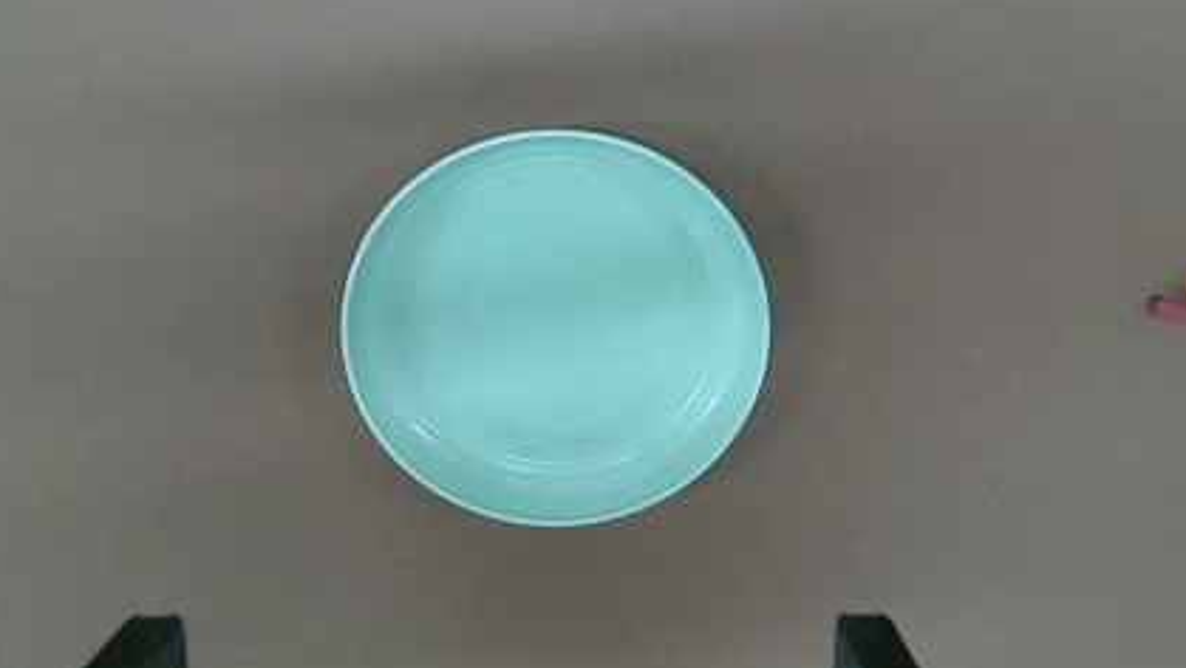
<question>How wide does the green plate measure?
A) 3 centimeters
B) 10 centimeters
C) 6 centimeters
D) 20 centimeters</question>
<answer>D</answer>
